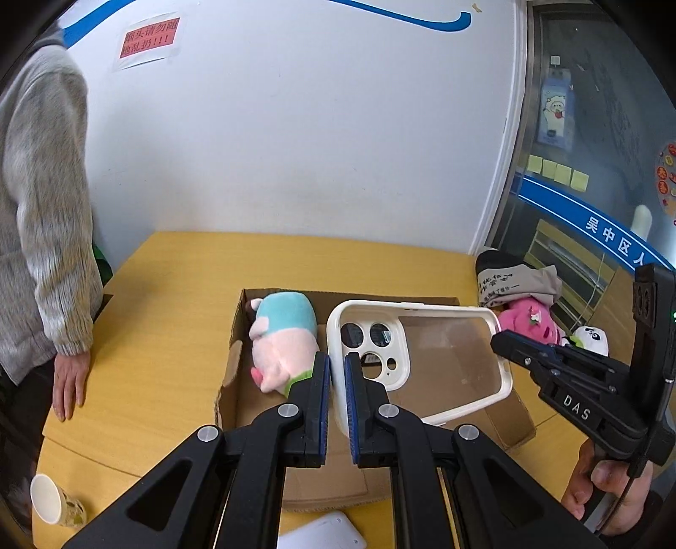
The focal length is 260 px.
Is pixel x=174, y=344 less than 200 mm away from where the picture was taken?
No

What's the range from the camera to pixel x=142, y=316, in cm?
44.8 cm

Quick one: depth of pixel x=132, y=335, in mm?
398 mm

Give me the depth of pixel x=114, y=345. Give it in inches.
14.3 in

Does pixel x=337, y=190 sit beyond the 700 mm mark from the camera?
Yes

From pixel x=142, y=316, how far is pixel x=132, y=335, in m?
0.061 m

